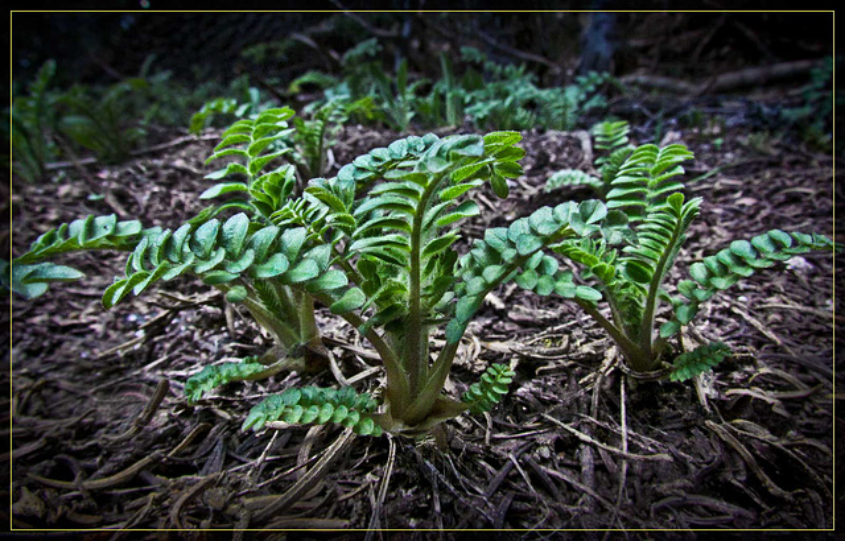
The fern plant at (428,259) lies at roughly 0.35m from the camera.
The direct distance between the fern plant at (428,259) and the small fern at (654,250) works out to 0.16m.
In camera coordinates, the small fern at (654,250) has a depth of 0.39m.
